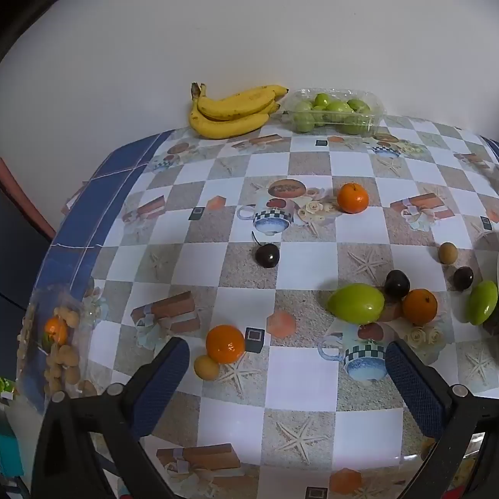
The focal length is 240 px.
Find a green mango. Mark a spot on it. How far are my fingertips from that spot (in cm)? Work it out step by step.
Where the fingertips would meet: pixel (284, 331), depth ≈ 13.1 cm
Green mango: pixel (356, 304), depth ≈ 20.2 cm
Ahead = object depth − fingertip depth = 20.2 − 13.1 = 7.1 cm
Right of the fingertips ≈ 6.4 cm
Down from the fingertips ≈ -0.4 cm
Total distance = √(ahead² + right² + down²) = √(7.1² + 6.4² + (-0.4)²) = 9.6 cm
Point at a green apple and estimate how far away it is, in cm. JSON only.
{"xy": [322, 99], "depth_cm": 39.8}
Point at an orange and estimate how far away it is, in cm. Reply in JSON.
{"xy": [224, 340], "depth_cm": 20.1}
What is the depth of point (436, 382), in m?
0.064
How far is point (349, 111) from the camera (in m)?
0.360
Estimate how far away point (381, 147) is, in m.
0.358
